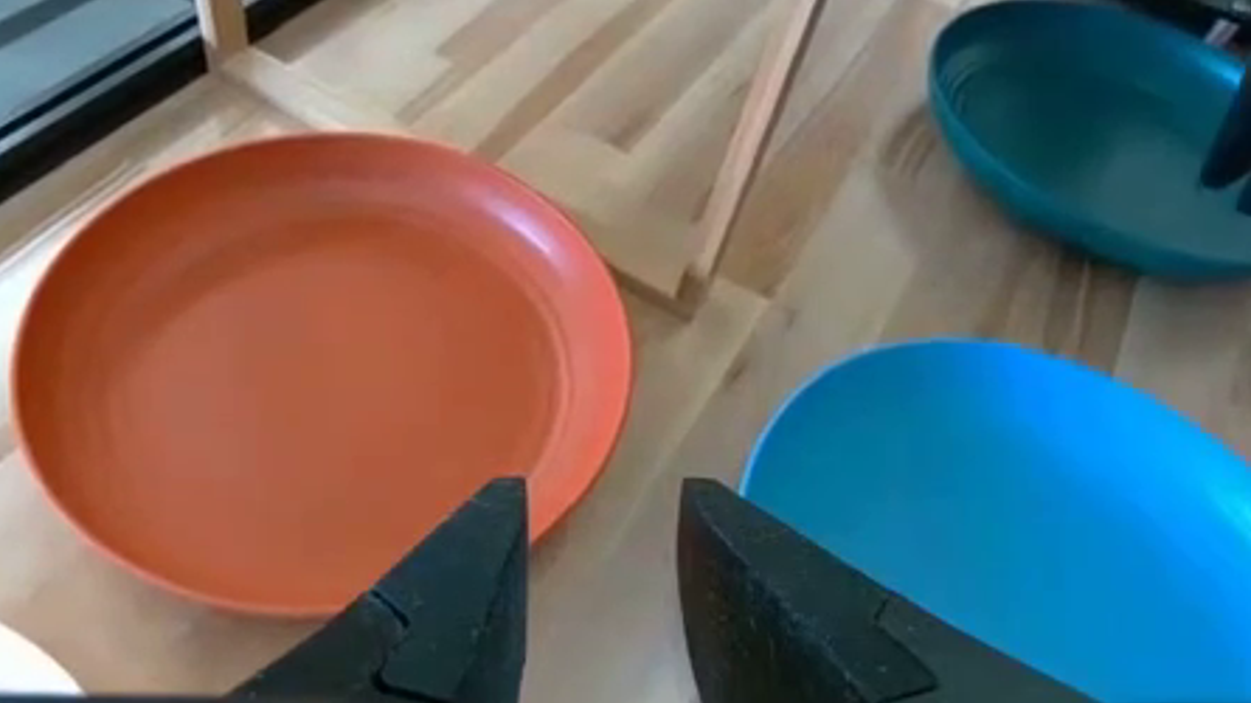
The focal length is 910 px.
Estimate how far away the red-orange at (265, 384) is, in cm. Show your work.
Real size ≈ 19.4 cm
Edges: (33, 469), (604, 261)
Size in pixels = √((604 - 33)² + (469 - 261)²) = 608 px
Depth = focal length · real size / size in pixels = 910 · 19.4 / 608 = 29.0 cm
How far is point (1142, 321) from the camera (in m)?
0.39
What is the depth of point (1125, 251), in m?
0.38
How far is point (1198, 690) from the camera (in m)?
0.28
